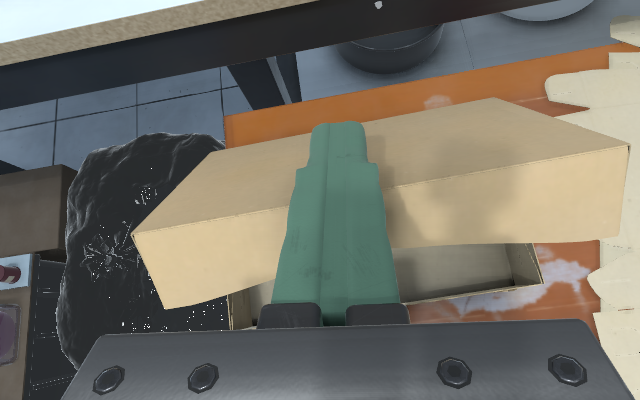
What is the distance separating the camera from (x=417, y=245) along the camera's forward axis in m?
0.153

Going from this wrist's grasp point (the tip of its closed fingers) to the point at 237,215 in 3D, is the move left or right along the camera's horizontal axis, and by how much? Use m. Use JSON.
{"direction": "left", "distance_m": 0.040}

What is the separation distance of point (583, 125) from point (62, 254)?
97.1 centimetres

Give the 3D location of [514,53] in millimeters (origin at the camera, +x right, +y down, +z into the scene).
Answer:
(331, -250, 660)

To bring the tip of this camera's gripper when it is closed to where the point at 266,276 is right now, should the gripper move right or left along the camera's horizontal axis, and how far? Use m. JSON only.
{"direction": "left", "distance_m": 0.030}

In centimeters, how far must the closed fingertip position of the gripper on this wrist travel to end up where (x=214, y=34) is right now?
13.7

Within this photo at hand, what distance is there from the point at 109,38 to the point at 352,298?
0.234 m

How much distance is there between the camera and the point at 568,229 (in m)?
0.150

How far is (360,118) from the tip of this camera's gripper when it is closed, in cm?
19.6

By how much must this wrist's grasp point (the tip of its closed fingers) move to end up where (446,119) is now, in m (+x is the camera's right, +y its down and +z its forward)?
(0.064, -0.020, 0.053)

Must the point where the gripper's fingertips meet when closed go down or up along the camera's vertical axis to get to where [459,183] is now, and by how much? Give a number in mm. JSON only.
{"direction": "down", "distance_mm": 19}

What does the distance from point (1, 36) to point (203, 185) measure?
15.9 centimetres

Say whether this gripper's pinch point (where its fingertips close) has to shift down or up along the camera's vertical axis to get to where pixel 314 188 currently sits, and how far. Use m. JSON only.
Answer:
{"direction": "down", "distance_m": 0.022}

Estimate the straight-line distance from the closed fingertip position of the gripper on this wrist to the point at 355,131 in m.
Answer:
0.017

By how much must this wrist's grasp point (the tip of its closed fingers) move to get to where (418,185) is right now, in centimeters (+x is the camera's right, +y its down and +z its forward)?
(2.8, 2.0, -2.3)

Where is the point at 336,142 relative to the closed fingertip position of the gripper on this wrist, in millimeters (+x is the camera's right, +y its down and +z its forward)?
(-2, 4, -21)

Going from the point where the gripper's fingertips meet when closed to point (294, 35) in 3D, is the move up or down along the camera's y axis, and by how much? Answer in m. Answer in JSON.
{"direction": "up", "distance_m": 0.084}

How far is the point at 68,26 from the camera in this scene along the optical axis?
0.728ft

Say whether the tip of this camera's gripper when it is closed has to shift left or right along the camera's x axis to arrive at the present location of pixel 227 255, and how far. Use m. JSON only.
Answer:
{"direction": "left", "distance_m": 0.045}

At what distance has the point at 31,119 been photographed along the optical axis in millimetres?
1137
